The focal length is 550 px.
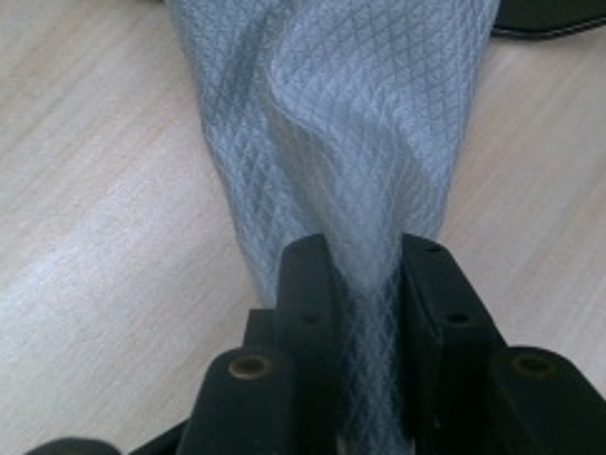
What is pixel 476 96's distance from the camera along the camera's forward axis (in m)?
0.135

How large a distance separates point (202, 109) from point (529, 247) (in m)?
0.083

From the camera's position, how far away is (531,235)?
13.1cm

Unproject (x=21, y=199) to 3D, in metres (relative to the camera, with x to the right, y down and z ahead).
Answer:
(-0.058, -0.006, 0.114)

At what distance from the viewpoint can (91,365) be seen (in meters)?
0.110

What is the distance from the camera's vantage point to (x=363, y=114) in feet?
0.300

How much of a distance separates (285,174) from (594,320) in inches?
3.39

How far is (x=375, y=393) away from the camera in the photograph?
8.6 cm

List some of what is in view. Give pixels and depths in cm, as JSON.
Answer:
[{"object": "grey waffle-textured cloth", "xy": [343, 96], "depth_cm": 9.1}]

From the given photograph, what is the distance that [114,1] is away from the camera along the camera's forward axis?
0.125 m

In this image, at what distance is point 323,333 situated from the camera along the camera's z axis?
2.90 inches

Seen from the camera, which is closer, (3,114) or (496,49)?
(3,114)

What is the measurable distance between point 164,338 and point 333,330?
5.1 cm

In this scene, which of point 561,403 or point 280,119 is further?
point 280,119

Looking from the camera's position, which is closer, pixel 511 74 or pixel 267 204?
pixel 267 204

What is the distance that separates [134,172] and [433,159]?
0.206 feet

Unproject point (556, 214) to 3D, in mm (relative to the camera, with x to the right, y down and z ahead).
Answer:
(62, -3, 133)

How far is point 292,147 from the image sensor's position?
0.091 m
